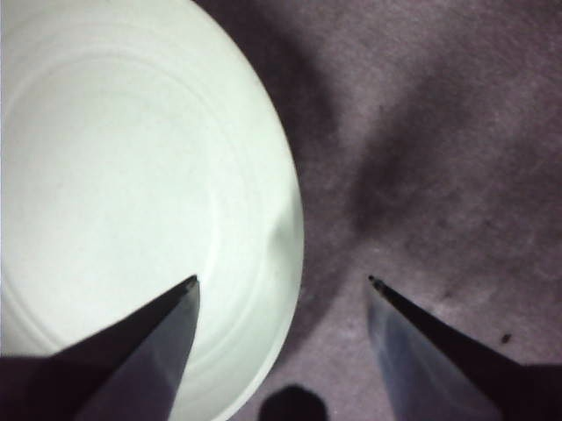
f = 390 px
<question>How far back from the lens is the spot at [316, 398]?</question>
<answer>It's 16.7 centimeters away.</answer>
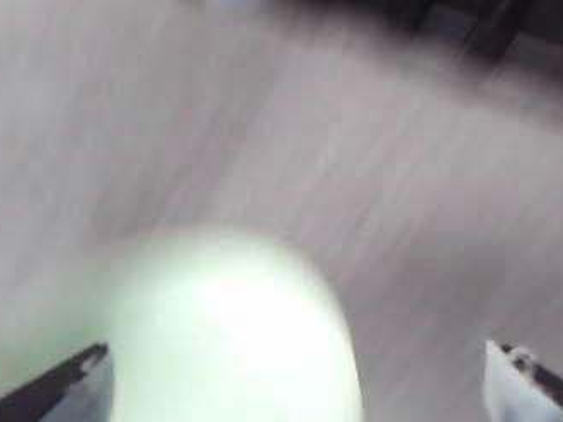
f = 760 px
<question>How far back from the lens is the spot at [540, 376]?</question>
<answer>It's 11.7 centimeters away.</answer>
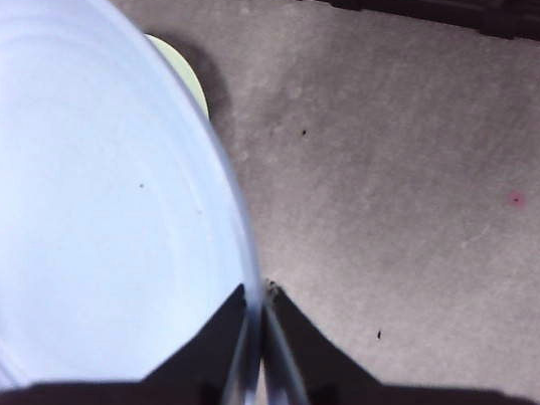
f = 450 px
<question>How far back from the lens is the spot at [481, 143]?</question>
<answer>It's 32.1 centimeters away.</answer>
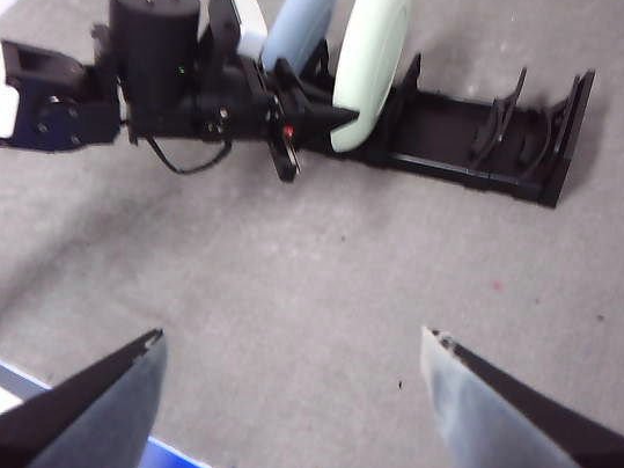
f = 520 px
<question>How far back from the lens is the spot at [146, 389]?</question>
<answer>It's 11.2 centimeters away.</answer>
